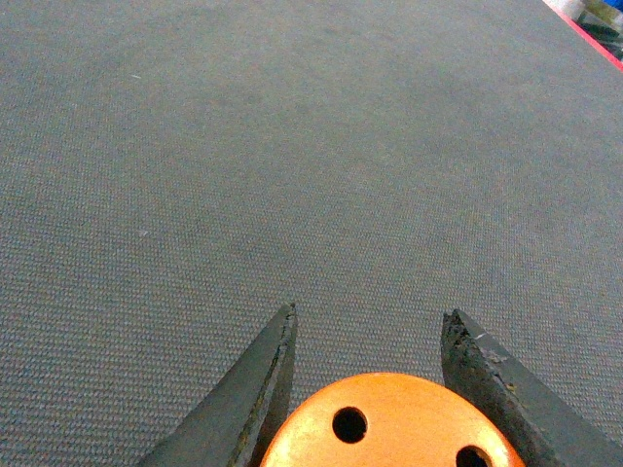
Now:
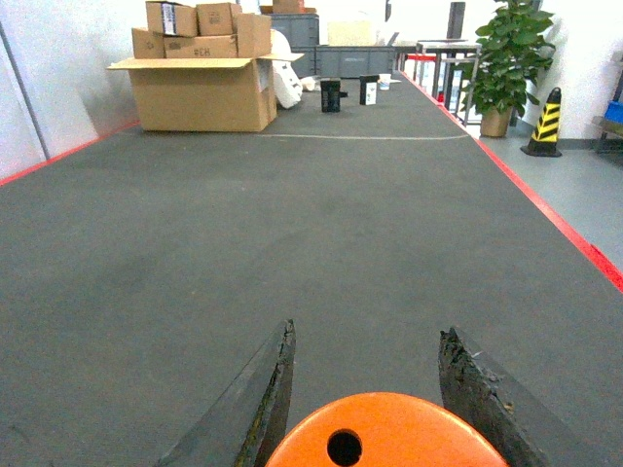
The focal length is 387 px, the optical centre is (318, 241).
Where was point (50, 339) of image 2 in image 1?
out of view
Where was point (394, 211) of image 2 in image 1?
[388, 11]
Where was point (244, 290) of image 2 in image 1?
[86, 85]
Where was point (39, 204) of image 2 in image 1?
out of view
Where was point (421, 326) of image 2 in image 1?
[453, 199]
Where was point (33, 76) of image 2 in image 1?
out of view
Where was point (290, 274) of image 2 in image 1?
[195, 71]
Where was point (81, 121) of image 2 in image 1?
out of view
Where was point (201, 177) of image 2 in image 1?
out of view
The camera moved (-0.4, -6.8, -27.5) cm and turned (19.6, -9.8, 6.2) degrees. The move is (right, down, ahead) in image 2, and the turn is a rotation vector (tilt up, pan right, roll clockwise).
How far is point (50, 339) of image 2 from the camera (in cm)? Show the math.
Match in image 1: out of view, so can't triangulate
Depth by eye ≈ 48.9 cm
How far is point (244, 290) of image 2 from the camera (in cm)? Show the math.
Match in image 1: (86, 85)
Lens distortion: small
Corrected for the turn = (86, 85) rotated by (-19.6, 9.8, -6.2) degrees = (173, 250)
Parallax in x = 173 − 244 = -71 px
Pixels from centre = 173 − 318 = -145 px
Depth = (focal length × move right − pixels from centre × move ahead) ÷ parallax = (387 × (-0.4) − (-145) × (-27.5)) ÷ (-71) = (-154.8 − 3987.5) ÷ (-71) = -4142.3 ÷ (-71) = 58.3 cm
